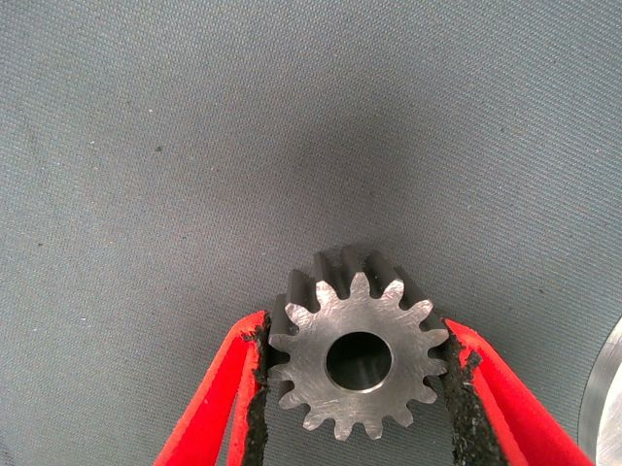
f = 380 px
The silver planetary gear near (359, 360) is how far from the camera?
8.7 centimetres
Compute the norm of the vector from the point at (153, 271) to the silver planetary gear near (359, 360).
6.0 centimetres
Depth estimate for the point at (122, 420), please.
11.2 centimetres
